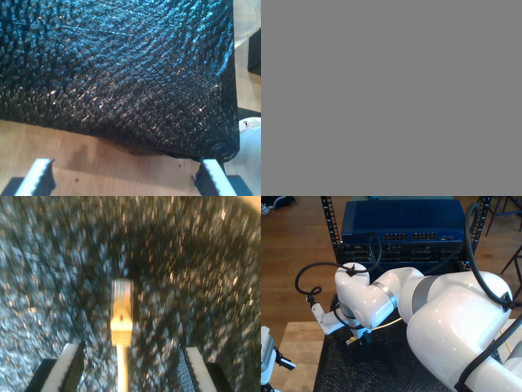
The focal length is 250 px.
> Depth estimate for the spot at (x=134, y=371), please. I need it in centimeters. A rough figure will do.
16 cm.
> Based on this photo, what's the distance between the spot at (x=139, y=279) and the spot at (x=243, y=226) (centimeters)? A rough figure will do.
6 cm.
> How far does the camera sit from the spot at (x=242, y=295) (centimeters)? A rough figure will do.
15 cm.
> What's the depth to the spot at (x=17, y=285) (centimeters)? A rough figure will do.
13 cm.
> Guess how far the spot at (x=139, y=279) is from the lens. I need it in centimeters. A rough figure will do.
13 cm.
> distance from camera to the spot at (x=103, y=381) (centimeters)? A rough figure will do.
16 cm.
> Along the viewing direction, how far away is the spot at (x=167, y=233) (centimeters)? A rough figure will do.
13 cm.
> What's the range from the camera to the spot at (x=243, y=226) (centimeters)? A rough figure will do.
13 cm.
